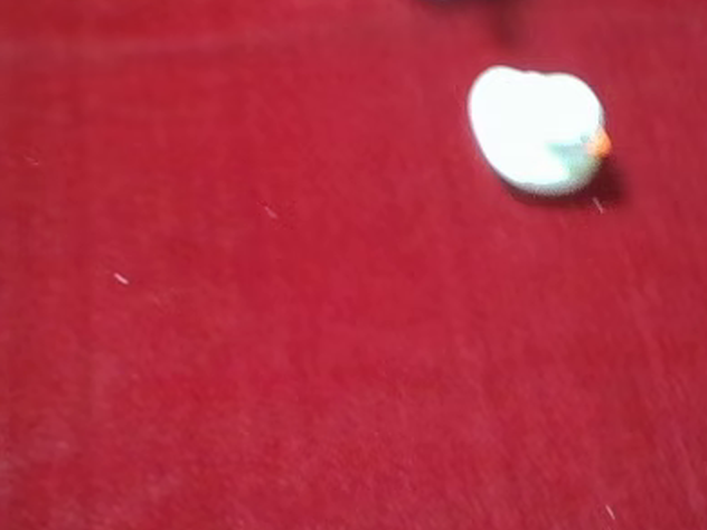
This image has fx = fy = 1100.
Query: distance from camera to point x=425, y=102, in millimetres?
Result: About 440 millimetres.
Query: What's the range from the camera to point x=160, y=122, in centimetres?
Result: About 43.5 centimetres.
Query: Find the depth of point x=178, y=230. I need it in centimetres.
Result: About 41.3 centimetres.
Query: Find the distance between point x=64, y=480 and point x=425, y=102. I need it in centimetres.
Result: About 19.8 centimetres.
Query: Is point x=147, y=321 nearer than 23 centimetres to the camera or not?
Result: No.
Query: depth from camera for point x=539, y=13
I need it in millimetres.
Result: About 461 millimetres.
